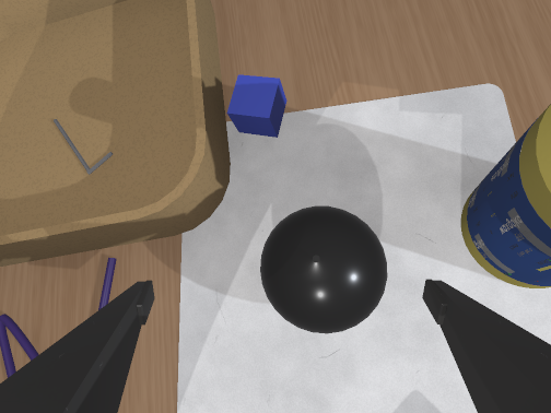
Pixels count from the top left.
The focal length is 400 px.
Question: I'd like the distance from the camera to point x=93, y=212. Report lengths in inches. Reply in plain English.
Answer: Estimated at 11.5 inches.

Question: Give me the depth of the block at pixel x=257, y=105. Report lengths in inches. Reply in plain English.
Answer: The depth is 10.2 inches.

Question: farther from camera: the ball at pixel x=324, y=269 or the hex key at pixel x=77, y=152? Reply in plain English.
Answer: Probably the hex key.

Question: the depth at the bin at pixel x=83, y=75, in inches? Reply in plain English.
Answer: The camera is 12.9 inches from the bin at pixel x=83, y=75.

